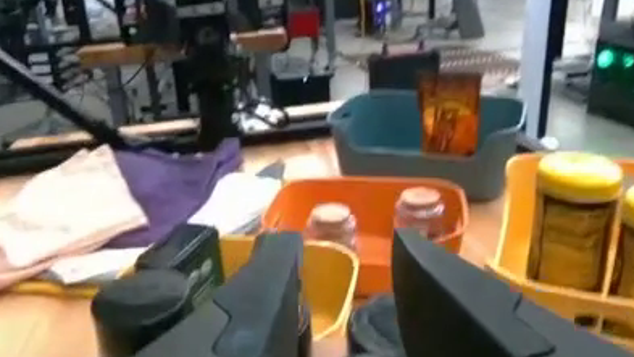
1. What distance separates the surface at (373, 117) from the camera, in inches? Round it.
Around 27 in.
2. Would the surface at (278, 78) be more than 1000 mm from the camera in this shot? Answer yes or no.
yes
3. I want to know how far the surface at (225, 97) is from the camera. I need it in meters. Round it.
0.72 m, roughly.
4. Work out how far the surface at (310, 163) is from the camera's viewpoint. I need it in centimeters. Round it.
Maybe 69 cm.
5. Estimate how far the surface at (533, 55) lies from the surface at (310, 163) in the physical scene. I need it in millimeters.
Close to 2762 mm.
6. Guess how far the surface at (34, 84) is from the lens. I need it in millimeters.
Close to 679 mm.
